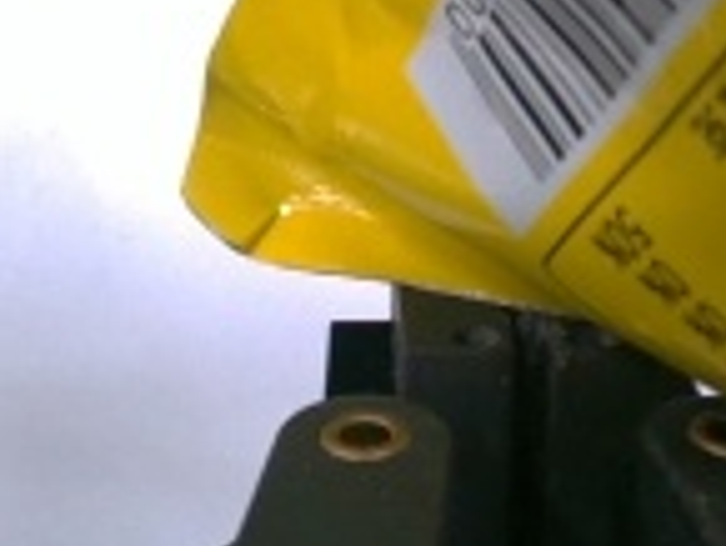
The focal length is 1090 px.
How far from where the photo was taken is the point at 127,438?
0.780 ft

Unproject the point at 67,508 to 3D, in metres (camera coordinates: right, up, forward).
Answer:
(-0.060, -0.048, 0.229)

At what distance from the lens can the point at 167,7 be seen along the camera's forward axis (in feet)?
1.082

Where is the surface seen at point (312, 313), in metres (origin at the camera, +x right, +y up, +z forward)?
(-0.011, -0.009, 0.255)

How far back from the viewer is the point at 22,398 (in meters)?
0.246

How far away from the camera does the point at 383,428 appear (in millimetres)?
79

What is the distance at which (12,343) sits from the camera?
25.5 centimetres

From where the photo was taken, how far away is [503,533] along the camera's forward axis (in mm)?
88

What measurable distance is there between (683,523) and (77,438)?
0.188m

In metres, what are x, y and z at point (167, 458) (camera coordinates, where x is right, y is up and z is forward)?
(-0.041, -0.039, 0.234)

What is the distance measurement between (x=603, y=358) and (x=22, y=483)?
0.578 feet

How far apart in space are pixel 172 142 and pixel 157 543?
0.115m

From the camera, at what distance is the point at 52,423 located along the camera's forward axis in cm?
24.1

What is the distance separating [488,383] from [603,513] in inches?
0.55

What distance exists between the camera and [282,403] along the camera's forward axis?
0.241 metres

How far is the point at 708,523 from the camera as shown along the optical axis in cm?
6.8
